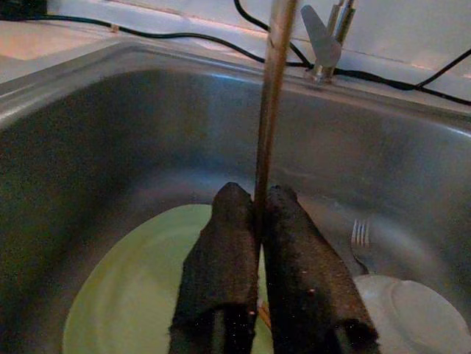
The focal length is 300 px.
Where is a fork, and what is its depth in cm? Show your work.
Pixel: (360, 245)
Edge pixels: (351, 247), (370, 245)
Apparent size = sqrt((370 - 351)^2 + (247 - 245)^2) = 19 px
Physical size: about 2.8 cm
Depth = focal length * physical size / apparent size = 300 * 2.8 / 19 = 44.2 cm
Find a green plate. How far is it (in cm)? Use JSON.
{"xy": [121, 311], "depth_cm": 25.1}
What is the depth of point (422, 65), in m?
0.428
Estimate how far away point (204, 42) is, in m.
0.429
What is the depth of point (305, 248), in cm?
6.6
